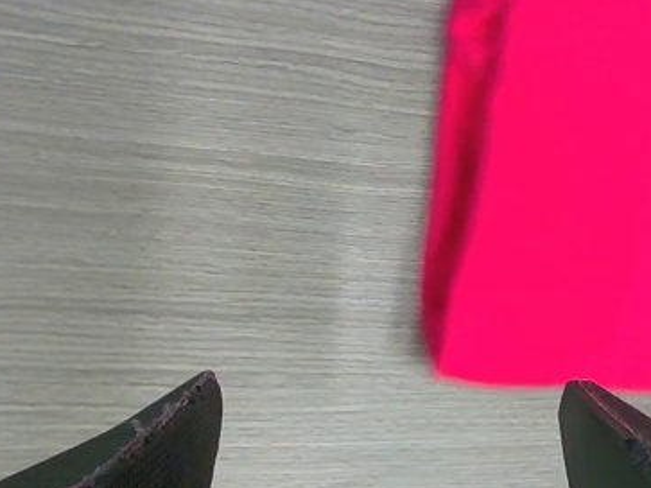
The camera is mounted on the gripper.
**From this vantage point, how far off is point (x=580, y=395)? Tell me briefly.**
Relative to the camera, point (x=580, y=395) sits at a depth of 12.9 centimetres.

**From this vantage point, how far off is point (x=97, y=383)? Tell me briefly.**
Relative to the camera, point (x=97, y=383) sits at a depth of 30.1 centimetres.

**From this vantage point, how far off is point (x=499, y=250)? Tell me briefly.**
Relative to the camera, point (x=499, y=250) sits at a depth of 31.3 centimetres.

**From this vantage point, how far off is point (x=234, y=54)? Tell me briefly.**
Relative to the camera, point (x=234, y=54) sits at a depth of 31.1 centimetres.

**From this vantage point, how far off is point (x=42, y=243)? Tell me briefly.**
Relative to the camera, point (x=42, y=243) sits at a depth of 29.8 centimetres.

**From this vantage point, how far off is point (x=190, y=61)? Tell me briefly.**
Relative to the camera, point (x=190, y=61) sits at a depth of 30.8 centimetres.

